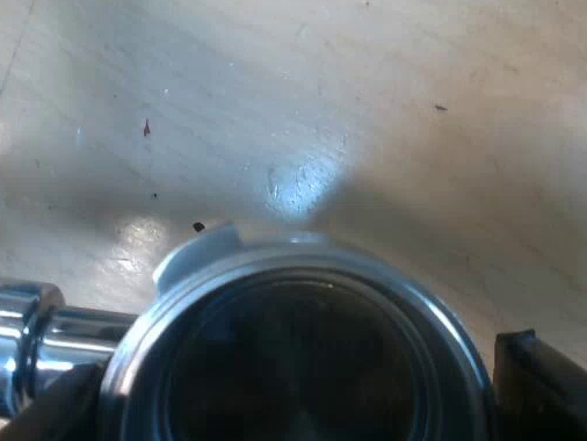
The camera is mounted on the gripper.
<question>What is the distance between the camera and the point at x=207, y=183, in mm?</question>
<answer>255 mm</answer>
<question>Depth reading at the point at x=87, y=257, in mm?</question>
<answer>263 mm</answer>
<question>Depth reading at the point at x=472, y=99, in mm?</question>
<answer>240 mm</answer>
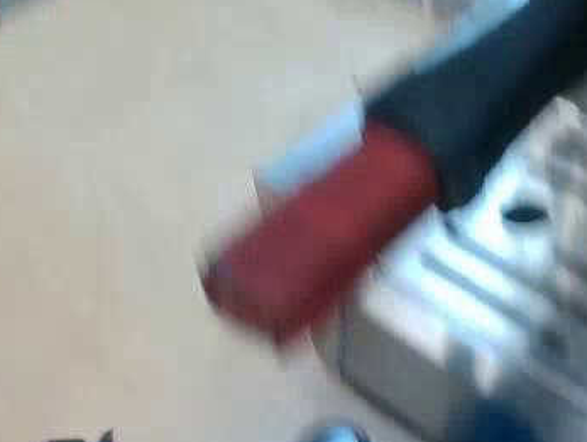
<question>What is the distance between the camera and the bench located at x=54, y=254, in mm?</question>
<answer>500 mm</answer>
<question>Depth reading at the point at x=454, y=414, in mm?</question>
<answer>359 mm</answer>
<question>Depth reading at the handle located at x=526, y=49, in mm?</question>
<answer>228 mm</answer>
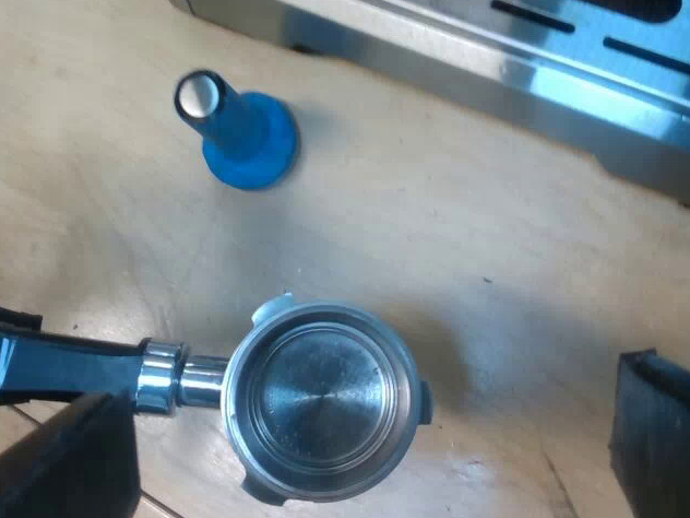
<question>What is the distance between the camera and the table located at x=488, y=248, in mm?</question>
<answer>324 mm</answer>
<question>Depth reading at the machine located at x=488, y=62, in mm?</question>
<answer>280 mm</answer>
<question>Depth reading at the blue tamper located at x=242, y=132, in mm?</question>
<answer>316 mm</answer>
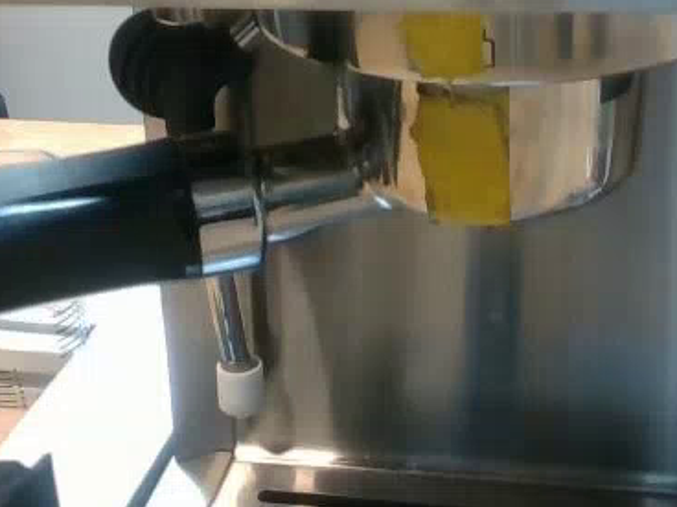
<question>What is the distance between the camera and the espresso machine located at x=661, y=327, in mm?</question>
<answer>291 mm</answer>
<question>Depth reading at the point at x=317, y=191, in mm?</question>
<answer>248 mm</answer>
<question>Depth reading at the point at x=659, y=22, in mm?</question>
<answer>166 mm</answer>
